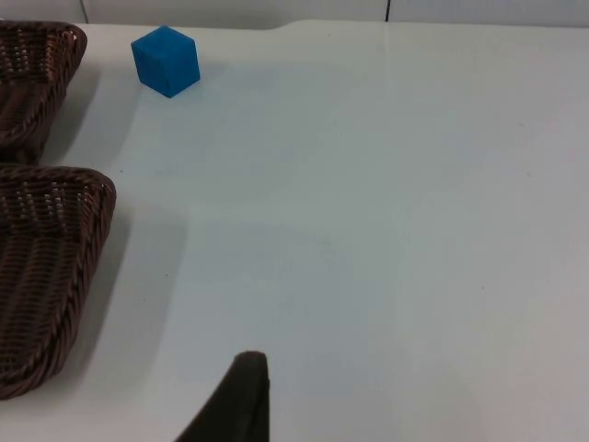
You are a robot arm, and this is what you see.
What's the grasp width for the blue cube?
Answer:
7.4 centimetres
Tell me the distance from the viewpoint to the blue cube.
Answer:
59.3 centimetres
